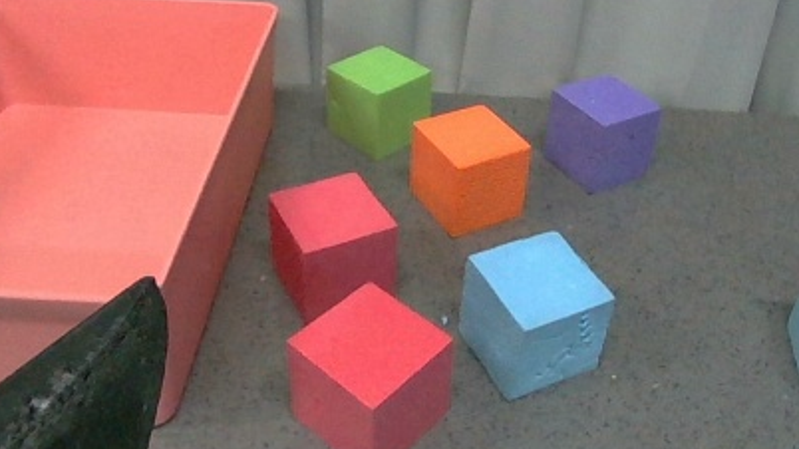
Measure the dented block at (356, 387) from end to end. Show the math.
Physical span ≈ 7.9 cm
Edge pixels: (314, 430), (424, 320)
Span in the image = √((424 - 314)² + (430 - 320)²) = 156 px
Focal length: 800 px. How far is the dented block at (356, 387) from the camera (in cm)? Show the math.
Depth = focal length × physical span / span in the image = 800 × 7.9 / 156 = 40.5 cm
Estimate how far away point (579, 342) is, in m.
0.434
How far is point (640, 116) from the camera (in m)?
0.583
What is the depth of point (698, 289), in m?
0.523
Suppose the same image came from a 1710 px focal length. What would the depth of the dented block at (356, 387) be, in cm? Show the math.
Depth = focal length × physical span / span in the image = 1710 × 7.9 / 156 = 86.6 cm
